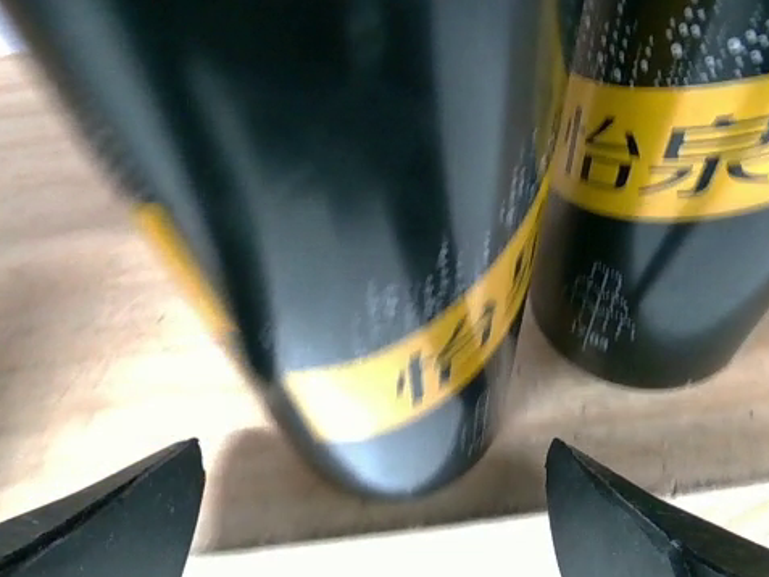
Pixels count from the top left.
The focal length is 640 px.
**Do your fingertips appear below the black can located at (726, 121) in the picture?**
Yes.

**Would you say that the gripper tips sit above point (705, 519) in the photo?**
Yes.

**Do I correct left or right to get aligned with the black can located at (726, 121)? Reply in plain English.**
Compared with the jaws, the black can located at (726, 121) is off to the right.

